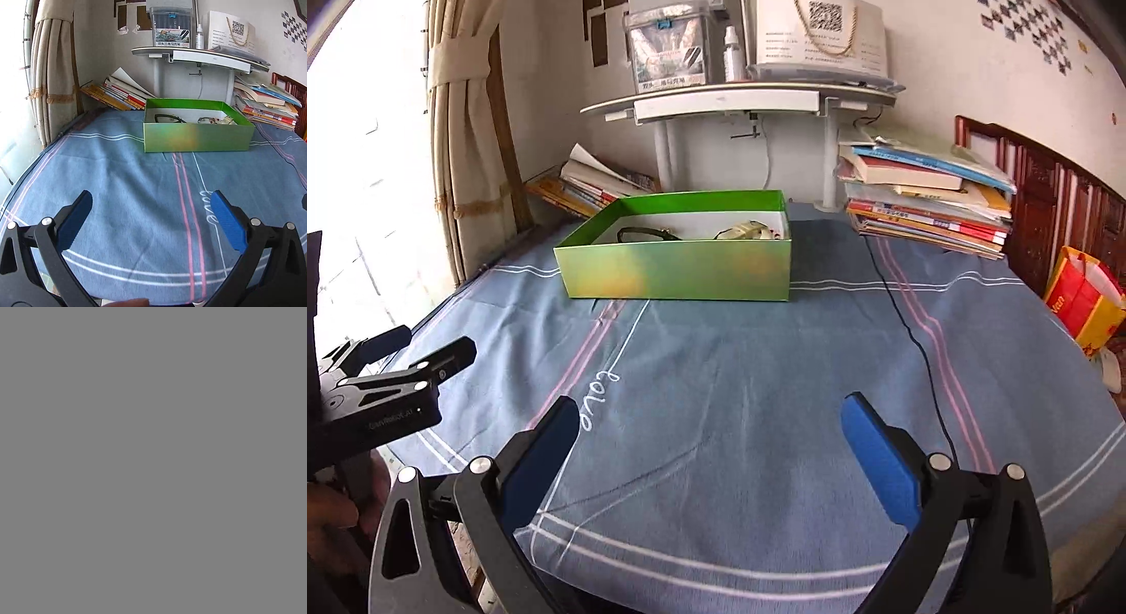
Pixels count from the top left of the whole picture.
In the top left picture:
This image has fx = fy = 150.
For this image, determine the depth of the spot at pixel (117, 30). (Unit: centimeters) 47.1
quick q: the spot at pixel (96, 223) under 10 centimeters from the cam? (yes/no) No
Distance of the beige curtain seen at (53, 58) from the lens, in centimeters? 26.5
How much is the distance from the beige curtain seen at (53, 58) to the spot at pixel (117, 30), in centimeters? 38.4
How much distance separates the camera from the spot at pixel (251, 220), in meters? 0.066
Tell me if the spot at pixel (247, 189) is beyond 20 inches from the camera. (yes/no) No
